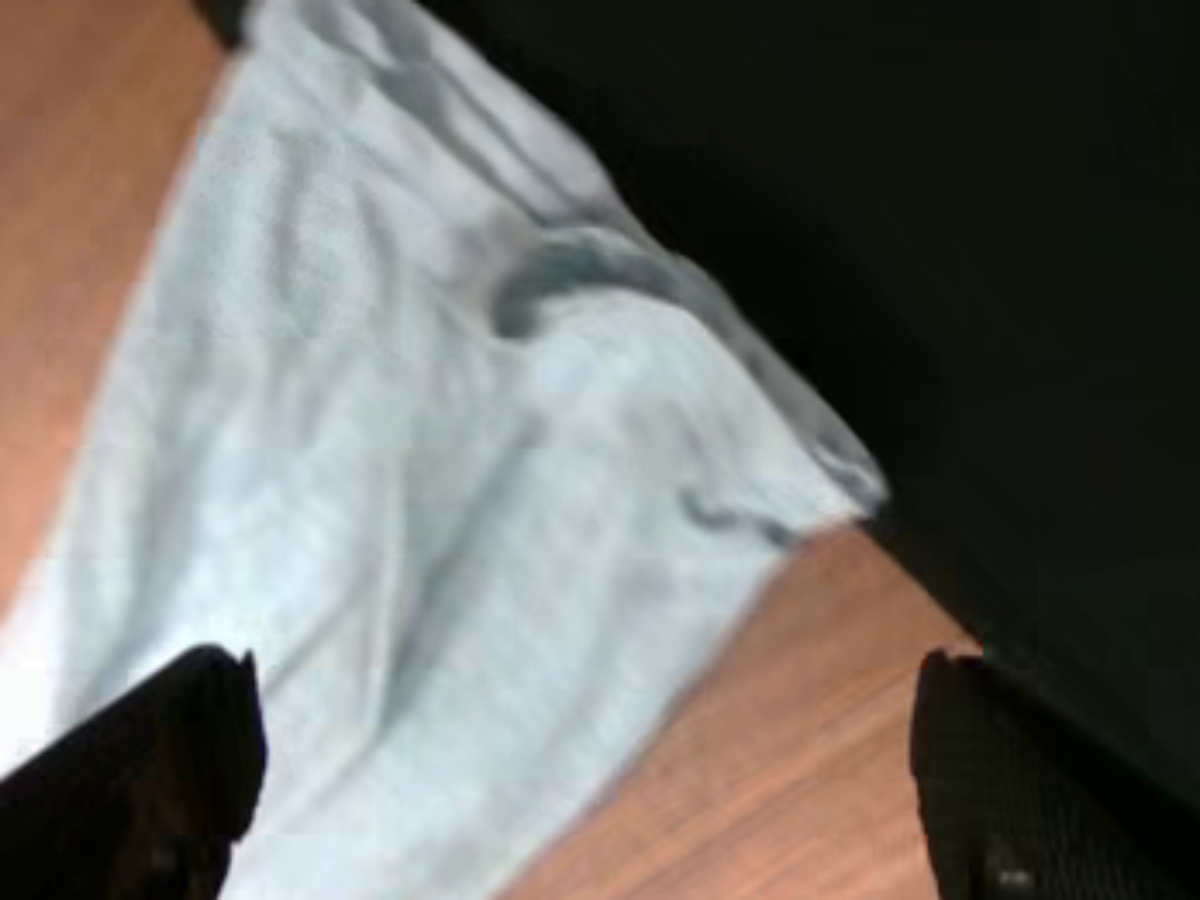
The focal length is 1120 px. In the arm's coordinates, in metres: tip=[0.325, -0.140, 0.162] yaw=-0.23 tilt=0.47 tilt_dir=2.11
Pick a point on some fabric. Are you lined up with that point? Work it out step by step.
Fabric: pixel (463, 467)
Where the gripper would land: (839, 381)
Offset right in the picture ≈ -0.097 m
Offset up in the picture ≈ -0.029 m
Picture right, in the arm's axes = (cos(yaw), sin(yaw)) = (cos(-0.23), sin(-0.23)) = (0.974, -0.228)
Picture up, in the arm's axes = (-sin(yaw), cos(yaw)) = (0.228, 0.974)
Move = offset right × picture right + offset up × picture up = -0.097 × (0.974, -0.228) + (-0.029) × (0.228, 0.974) = (-0.101, -0.006) m
Target = tip + move = (0.325, -0.140) + (-0.101, -0.006) = (0.224, -0.146) m
Length of the move = √((-0.101)² + (-0.006)²) = 0.101 m
Lined up (within 0.02 m)? 0.101 ≥ 0.02, so no
